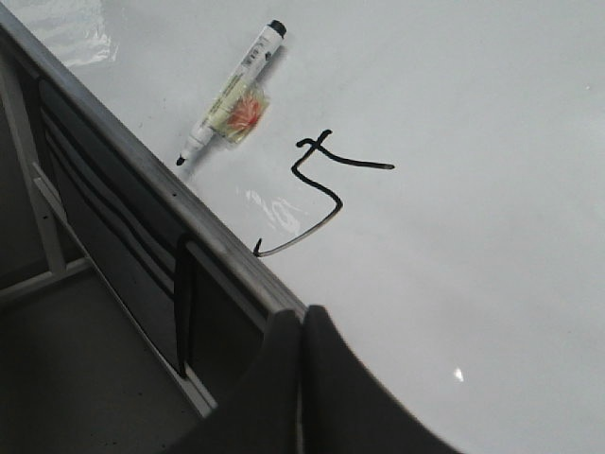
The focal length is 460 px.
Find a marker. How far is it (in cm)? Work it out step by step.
Location: (259, 54)
Edge pixels: (189, 157), (283, 26)
Size in the image = √((283 - 189)² + (157 - 26)²) = 161 px
Physical size ≈ 12.5 cm
Depth = focal length · physical size / size in the image = 460 · 12.5 / 161 = 35.7 cm
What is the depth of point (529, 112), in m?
0.27
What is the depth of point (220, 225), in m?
0.35
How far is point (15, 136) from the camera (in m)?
0.92
